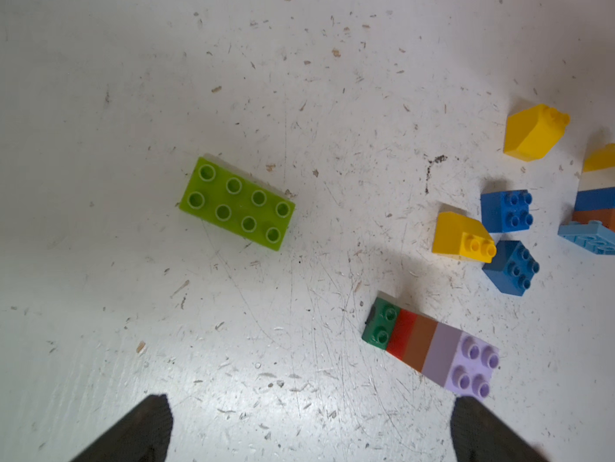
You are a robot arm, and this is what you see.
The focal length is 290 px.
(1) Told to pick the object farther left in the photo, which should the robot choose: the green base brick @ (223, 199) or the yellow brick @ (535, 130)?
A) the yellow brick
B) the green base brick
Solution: B)
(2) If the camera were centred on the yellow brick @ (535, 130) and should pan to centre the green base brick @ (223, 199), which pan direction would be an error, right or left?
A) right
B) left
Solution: A)
